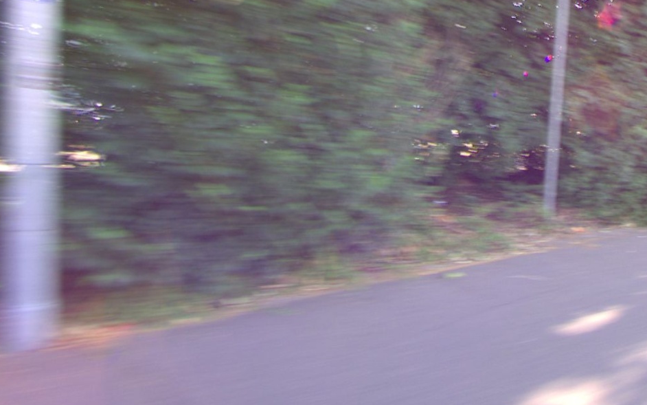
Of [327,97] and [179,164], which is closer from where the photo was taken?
[179,164]

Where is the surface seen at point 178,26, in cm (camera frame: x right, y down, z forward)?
(-96, -115, 471)

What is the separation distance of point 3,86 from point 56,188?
75cm

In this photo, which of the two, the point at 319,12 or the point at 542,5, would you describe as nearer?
the point at 319,12

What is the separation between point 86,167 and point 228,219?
3.22ft

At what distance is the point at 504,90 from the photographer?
761cm

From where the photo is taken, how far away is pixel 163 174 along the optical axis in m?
4.91

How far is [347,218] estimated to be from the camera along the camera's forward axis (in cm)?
541

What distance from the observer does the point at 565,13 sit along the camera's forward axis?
7167mm

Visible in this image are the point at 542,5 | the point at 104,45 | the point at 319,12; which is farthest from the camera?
the point at 542,5

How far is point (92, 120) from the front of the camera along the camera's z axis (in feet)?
15.1

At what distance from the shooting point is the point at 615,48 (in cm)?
751

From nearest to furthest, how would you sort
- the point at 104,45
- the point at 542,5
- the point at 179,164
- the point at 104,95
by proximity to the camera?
the point at 104,45, the point at 104,95, the point at 179,164, the point at 542,5

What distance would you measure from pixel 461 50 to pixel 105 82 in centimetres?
431

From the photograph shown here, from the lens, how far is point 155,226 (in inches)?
188

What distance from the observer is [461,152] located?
341 inches

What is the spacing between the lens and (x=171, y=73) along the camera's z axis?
4269mm

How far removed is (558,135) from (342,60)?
359 cm

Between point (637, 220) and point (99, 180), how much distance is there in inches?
220

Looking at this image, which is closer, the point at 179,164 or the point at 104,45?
the point at 104,45

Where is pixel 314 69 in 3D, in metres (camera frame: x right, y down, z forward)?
(-0.07, -0.96, 5.10)

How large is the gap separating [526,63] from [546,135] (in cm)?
224

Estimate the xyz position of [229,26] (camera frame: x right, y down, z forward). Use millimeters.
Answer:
(-668, -1215, 4958)
